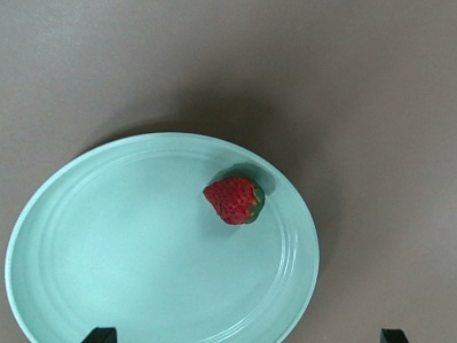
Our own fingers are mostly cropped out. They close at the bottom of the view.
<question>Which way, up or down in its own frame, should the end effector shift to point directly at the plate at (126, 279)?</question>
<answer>Down</answer>
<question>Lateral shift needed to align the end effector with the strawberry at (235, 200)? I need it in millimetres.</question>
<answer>Left: 16 millimetres</answer>
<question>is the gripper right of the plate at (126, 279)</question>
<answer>Yes</answer>
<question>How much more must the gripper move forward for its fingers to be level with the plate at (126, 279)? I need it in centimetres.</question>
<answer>14.1 centimetres</answer>
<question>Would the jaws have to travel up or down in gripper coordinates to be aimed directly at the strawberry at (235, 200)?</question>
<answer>Up</answer>
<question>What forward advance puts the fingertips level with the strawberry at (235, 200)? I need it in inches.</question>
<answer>4.5 inches</answer>
